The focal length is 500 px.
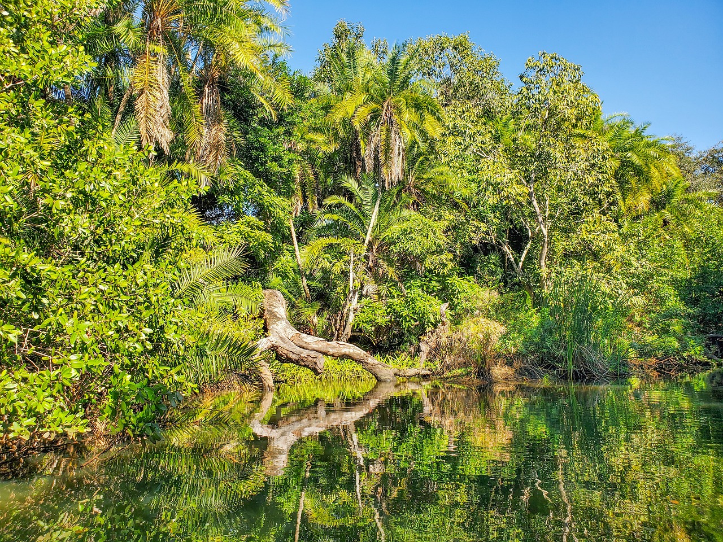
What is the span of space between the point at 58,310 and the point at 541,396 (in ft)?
27.8

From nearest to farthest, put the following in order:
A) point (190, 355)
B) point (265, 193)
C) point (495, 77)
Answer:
point (190, 355), point (265, 193), point (495, 77)

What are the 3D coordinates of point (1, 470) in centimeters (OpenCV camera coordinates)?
(-339, 188, 470)

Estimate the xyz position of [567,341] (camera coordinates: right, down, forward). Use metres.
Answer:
(5.05, 1.73, 12.24)

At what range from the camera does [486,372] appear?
13.0m

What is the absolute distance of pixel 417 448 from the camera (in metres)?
5.43

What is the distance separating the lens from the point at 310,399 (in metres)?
10.3

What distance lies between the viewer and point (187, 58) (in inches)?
568

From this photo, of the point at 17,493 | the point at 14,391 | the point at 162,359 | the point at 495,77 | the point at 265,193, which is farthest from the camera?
the point at 495,77

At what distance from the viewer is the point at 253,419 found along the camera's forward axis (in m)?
7.60

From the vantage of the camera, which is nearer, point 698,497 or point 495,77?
point 698,497

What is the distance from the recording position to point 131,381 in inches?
193

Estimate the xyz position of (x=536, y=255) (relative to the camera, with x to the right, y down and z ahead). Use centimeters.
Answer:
(700, -62, 1997)

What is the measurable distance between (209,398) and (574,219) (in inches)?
599

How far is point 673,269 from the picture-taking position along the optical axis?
59.8 ft

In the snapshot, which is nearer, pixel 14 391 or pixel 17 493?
pixel 14 391

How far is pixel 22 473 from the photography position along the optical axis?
4.77 meters

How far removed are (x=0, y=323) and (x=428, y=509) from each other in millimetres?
3509

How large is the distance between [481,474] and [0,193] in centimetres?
451

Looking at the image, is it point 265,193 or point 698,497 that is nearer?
point 698,497

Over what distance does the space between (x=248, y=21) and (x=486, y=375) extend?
12.5m

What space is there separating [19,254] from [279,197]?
13533mm

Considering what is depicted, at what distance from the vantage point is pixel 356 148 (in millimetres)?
19734
